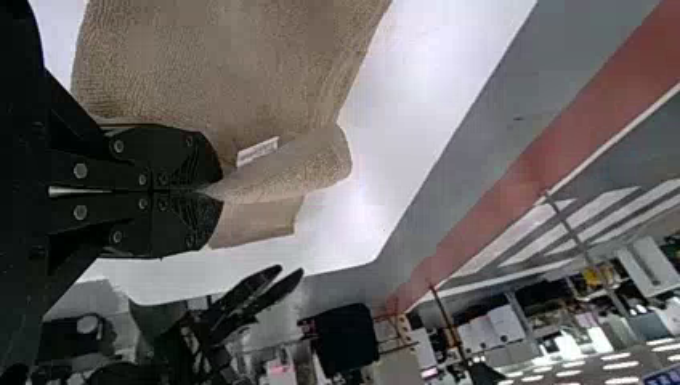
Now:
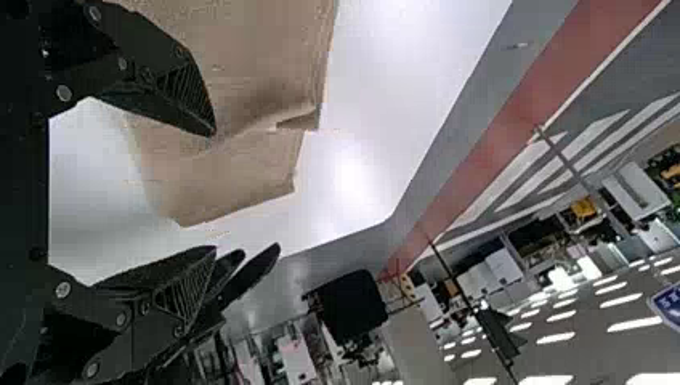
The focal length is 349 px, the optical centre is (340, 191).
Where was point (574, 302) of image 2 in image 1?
[579, 374]
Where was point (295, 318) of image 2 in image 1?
[288, 342]
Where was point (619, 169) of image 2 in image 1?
[633, 242]
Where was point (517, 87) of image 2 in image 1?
[524, 152]
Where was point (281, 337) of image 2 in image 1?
[271, 360]
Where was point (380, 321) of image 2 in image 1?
[371, 360]
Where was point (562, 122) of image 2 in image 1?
[570, 189]
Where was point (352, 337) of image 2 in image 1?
[341, 371]
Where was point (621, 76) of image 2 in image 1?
[630, 153]
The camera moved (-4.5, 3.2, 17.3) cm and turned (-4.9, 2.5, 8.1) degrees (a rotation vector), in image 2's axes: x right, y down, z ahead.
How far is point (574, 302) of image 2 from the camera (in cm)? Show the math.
Match in image 1: (579, 374)
Lens distortion: small
Without the rotation = (579, 374) rotated by (4.9, -2.5, -8.1) degrees = (569, 301)
Disparity in x = 569 - 574 = -5 px, too small to triangulate
Depth ≈ 930.3 cm
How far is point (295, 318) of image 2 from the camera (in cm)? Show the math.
Match in image 1: (288, 342)
Lens distortion: small
Without the rotation = (288, 342) rotated by (4.9, -2.5, -8.1) degrees = (294, 315)
Disparity in y = 315 - 318 = -3 px, too small to triangulate
Depth ≈ 660.3 cm
